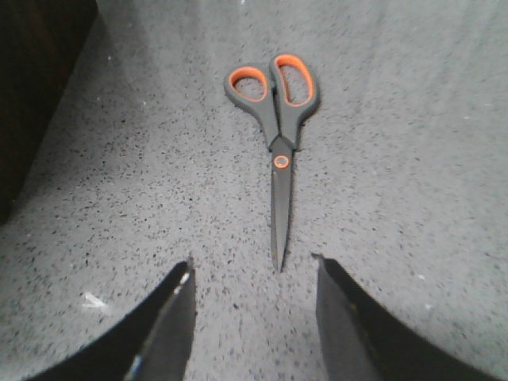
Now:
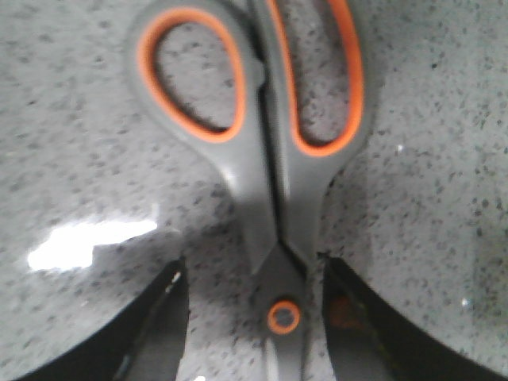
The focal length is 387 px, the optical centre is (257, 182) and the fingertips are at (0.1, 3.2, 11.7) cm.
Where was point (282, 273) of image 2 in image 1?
[281, 145]
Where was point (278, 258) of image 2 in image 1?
[279, 140]
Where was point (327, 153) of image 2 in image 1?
[299, 105]
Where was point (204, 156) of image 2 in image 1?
[250, 108]
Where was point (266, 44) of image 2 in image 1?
[275, 77]
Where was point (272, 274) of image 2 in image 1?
[276, 145]
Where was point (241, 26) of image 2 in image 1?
[266, 73]
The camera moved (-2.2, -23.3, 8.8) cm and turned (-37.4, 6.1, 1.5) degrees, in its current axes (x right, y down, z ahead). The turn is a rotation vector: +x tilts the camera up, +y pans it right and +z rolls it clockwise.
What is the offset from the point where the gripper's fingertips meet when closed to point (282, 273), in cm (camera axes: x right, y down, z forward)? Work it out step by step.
Same point in image 1: (281, 145)
Lens distortion: small
Without the rotation = (281, 145) rotated by (37.4, -6.1, -1.5) degrees = (234, -177)
Parallax in y = -177 − 273 = -450 px
Pixels from centre = -177 − 182 = -359 px
Depth = (focal length × move down − pixels from centre × move ahead) / parallax = (387 × (-23.3) − (-359) × 8.8) / (-450) = (-9017.1 − (-3159.2)) / (-450) = -5857.9 / (-450) = 13.0 cm
Right of the camera = (x − centre x) × depth / focal length = (282 − 257) × 13.0 / 387 = 0.8 cm
Down from the camera = (y − centre y) × depth / focal length = (273 − 182) × 13.0 / 387 = 3.1 cm
Offset = (right, down, depth) − fingertips = (0.8, 3.1, 13.0) − (0.1, 3.2, 11.7) = (0.7, -0.1, 1.3) cm
Between the fingers? maybe
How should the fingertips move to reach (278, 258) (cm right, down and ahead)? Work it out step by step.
Same point in image 1: (279, 140)
Lens distortion: small
Without the rotation = (279, 140) rotated by (37.4, -6.1, -1.5) degrees = (231, -187)
Parallax in y = -187 − 258 = -445 px
Pixels from centre = -187 − 182 = -369 px
Depth = (focal length × move down − pixels from centre × move ahead) / parallax = (387 × (-23.3) − (-369) × 8.8) / (-445) = (-9017.1 − (-3247.2)) / (-445) = -5769.9 / (-445) = 13.0 cm
Right of the camera = (x − centre x) × depth / focal length = (278 − 257) × 13.0 / 387 = 0.7 cm
Down from the camera = (y − centre y) × depth / focal length = (258 − 182) × 13.0 / 387 = 2.6 cm
Offset = (right, down, depth) − fingertips = (0.7, 2.6, 13.0) − (0.1, 3.2, 11.7) = (0.6, -0.6, 1.3) cm
Between the fingers? maybe
